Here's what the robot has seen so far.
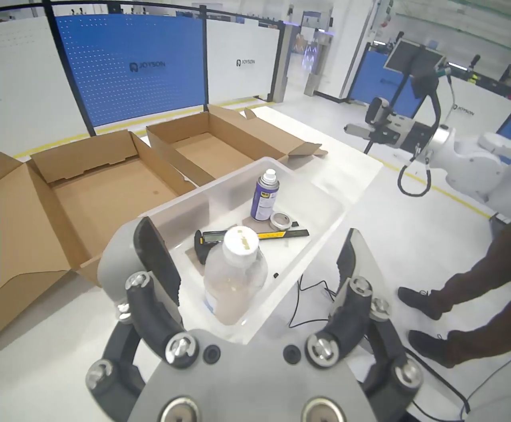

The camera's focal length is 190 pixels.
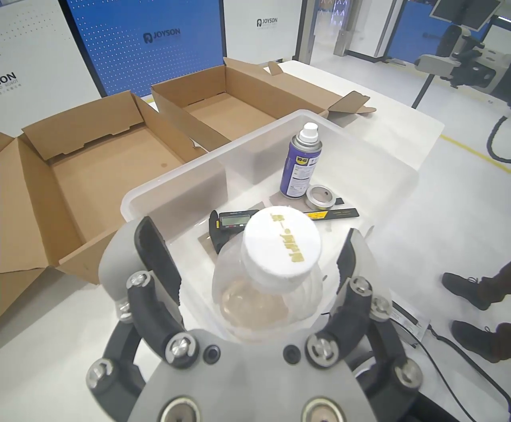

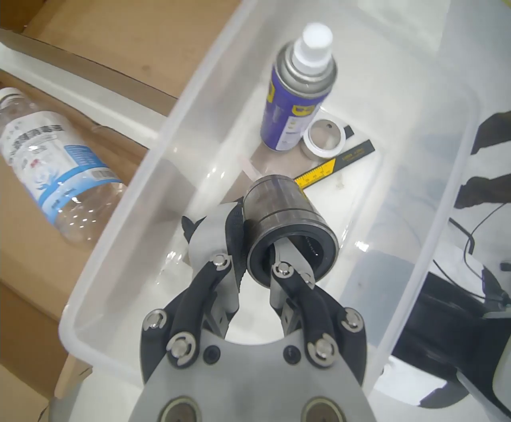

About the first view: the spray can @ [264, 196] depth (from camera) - 14 inches
